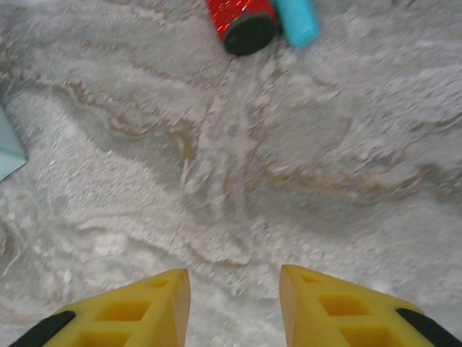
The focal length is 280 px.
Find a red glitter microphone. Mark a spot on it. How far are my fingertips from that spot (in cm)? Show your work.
Where the fingertips would meet: at (235, 280), depth ≈ 9.3 cm
Red glitter microphone: at (246, 23), depth ≈ 17.0 cm
Forward = object depth - fingertip depth = 17.0 - 9.3 = 7.7 cm
Right of the fingertips ≈ 0.8 cm
Down from the fingertips ≈ -12.6 cm
Distance = √(forward² + right² + down²) = √(7.7² + 0.8² + (-12.6)²) = 14.8 cm
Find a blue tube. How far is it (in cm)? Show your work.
Pixel: (297, 14)
Edges: (282, 25), (314, 12)
Size in the image = √((314 - 282)² + (25 - 12)²) = 35 px
Real size ≈ 2.1 cm
Distance from the camera = focal length × real size / size in the image = 280 × 2.1 / 35 = 16.8 cm
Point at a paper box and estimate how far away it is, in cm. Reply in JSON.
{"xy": [13, 158], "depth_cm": 20.2}
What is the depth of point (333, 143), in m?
0.180
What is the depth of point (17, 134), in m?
0.220
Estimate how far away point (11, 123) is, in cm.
22.3
